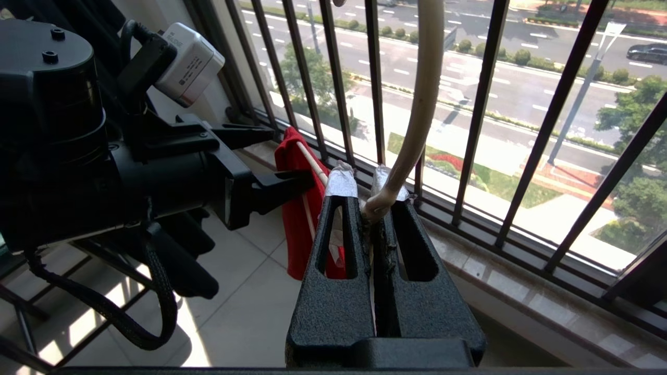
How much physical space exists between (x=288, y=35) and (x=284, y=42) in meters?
0.04

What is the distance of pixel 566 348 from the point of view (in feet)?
2.82

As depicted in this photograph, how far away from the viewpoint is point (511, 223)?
820mm

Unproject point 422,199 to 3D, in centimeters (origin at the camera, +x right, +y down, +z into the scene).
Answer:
(26.3, 3.6, 103.7)

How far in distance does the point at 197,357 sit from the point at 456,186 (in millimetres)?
1072

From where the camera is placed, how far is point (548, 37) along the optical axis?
54.2cm

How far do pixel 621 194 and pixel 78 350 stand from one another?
1.70 m

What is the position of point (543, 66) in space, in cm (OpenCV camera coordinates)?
(35.5, -20.8, 57.5)

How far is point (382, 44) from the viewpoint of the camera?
0.78 m

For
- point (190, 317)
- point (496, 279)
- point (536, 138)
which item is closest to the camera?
point (536, 138)

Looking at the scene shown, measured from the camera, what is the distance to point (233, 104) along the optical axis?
1.48 meters

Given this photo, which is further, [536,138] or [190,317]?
[190,317]

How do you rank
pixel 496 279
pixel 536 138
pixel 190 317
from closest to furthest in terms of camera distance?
pixel 536 138, pixel 496 279, pixel 190 317

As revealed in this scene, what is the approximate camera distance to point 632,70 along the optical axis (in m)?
0.50

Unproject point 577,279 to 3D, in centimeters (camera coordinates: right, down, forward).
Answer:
(57.7, 22.0, 80.2)

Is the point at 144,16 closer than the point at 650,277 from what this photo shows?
No

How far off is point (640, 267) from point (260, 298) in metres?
1.15

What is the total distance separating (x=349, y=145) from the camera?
43.71 inches

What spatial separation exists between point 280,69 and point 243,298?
2.901 ft

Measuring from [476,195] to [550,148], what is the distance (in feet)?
0.88

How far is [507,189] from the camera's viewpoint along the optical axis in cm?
82.2

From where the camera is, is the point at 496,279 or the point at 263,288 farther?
the point at 263,288

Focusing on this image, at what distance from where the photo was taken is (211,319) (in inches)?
51.01
